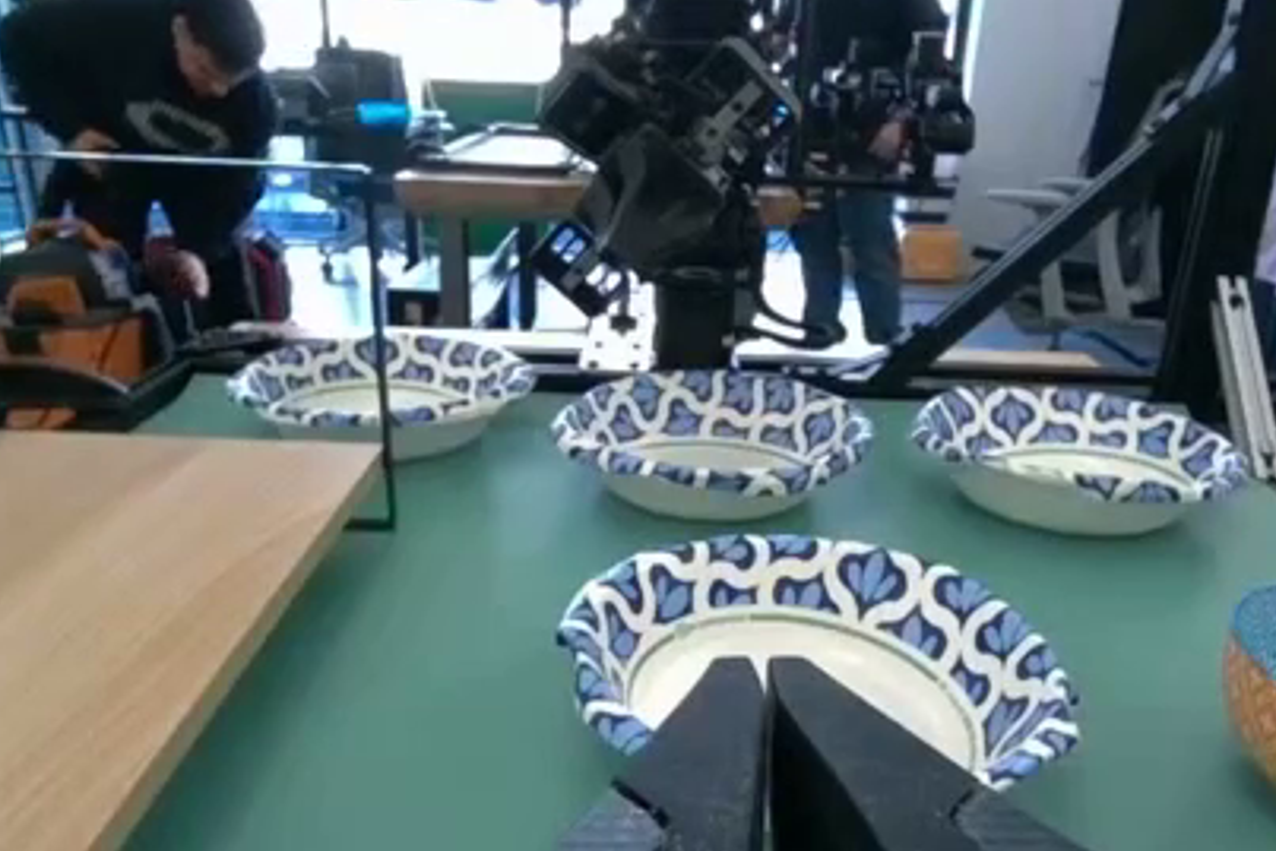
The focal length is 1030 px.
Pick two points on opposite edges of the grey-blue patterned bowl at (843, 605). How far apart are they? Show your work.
True span ≈ 18.1 cm
Opposite edges: (558, 628), (1065, 679)
Apparent span = √((1065 - 558)² + (679 - 628)²) = 510 px
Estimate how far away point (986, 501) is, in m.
0.565
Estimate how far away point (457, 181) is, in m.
2.072
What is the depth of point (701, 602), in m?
0.435
